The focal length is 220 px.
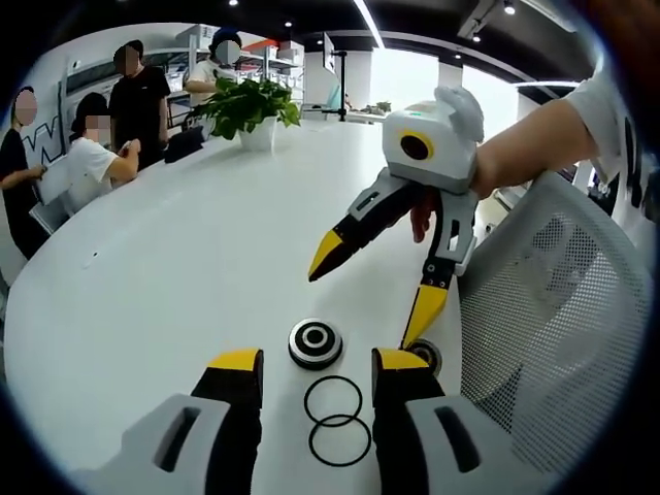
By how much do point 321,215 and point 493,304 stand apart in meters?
0.28

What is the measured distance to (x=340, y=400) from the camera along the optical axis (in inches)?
5.49

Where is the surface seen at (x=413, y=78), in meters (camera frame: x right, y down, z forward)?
(1.816, -3.698, 3.305)

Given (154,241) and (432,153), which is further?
(154,241)

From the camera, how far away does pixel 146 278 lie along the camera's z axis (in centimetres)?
22.5

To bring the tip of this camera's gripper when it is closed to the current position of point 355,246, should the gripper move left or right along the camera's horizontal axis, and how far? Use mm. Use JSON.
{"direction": "right", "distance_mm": 22}

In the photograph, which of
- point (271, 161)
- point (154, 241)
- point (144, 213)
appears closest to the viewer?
point (154, 241)

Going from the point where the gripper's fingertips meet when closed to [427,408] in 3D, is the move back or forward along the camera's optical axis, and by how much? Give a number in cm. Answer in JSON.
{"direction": "back", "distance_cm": 6.2}

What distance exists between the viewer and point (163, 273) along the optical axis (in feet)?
0.77

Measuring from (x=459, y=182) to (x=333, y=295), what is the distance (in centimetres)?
16.1

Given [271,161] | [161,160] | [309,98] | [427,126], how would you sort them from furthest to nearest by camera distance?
[309,98] > [161,160] > [271,161] > [427,126]

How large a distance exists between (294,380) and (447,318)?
6.38 inches

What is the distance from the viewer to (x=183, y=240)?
0.957 feet

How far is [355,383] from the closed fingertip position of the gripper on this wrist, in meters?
0.06

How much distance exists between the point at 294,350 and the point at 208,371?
0.09 m

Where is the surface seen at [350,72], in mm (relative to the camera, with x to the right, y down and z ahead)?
(481, -3879, 3531)

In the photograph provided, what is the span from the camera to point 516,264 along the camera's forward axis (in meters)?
0.18

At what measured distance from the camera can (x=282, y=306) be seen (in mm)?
210

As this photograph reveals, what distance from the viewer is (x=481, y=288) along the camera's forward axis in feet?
0.72

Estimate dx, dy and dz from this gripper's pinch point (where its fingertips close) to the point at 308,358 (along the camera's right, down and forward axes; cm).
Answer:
(-1.8, 2.2, 3.6)

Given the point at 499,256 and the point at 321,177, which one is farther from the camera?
the point at 321,177

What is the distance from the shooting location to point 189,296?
0.21 metres

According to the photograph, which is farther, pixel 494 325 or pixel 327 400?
pixel 494 325

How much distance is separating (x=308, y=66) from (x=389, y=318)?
5.10 m

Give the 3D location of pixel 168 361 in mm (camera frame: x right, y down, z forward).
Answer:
(-151, 103, 147)

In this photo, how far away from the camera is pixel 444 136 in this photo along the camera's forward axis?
0.12 meters

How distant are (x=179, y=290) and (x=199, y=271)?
0.04m
